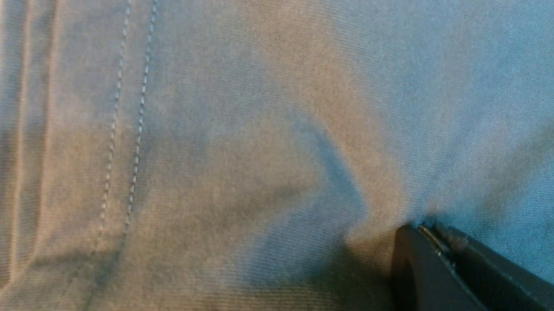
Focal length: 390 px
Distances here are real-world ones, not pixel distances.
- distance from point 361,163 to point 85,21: 0.078 metres
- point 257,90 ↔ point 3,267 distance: 0.078 metres
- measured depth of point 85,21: 0.091 metres
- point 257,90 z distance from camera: 0.104 metres
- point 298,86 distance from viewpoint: 0.106 metres
